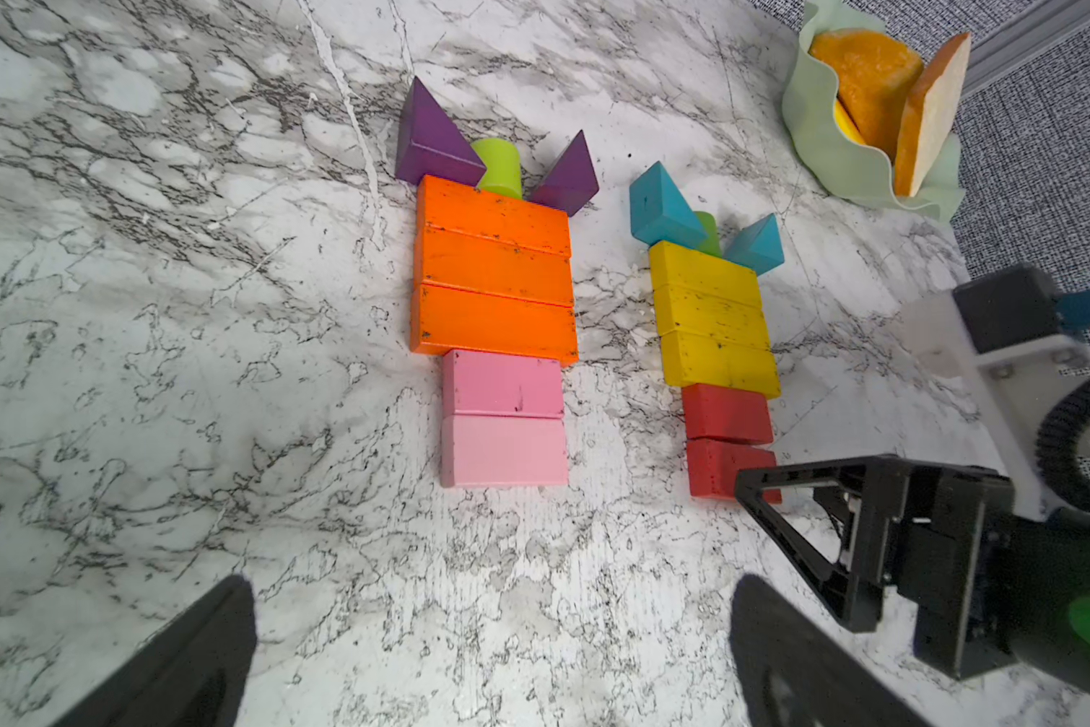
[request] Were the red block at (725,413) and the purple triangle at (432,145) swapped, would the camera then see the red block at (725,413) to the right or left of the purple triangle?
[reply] Left
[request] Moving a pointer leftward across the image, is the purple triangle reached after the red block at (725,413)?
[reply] Yes
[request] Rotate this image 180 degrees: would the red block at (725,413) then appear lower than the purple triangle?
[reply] No
